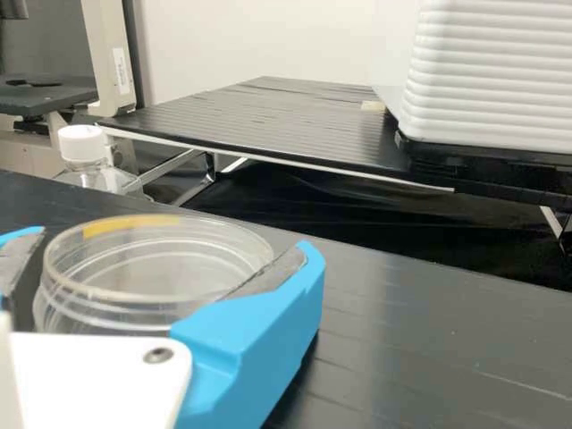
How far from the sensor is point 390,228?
624 mm

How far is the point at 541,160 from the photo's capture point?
301 millimetres

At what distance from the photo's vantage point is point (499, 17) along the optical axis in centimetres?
25.9

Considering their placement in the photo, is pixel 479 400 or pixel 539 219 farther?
pixel 539 219

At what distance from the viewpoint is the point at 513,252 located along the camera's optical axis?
0.567 m

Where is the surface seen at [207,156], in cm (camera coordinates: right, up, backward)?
(-13.8, 10.0, -71.1)

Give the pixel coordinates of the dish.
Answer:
(161,259)

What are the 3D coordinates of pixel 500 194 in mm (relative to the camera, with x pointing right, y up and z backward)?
(190, 17, -358)

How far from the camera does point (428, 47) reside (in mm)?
277

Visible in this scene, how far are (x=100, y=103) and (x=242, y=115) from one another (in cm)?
17.6

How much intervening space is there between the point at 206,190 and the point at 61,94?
0.268m

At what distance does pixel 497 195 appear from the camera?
360mm

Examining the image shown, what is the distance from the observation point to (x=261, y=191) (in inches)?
27.47

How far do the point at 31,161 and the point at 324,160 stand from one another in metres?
0.353

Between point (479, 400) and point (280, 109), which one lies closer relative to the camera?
point (479, 400)

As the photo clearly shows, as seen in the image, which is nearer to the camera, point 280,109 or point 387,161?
point 387,161

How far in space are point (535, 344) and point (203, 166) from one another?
0.618m

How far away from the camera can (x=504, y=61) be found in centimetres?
27.0
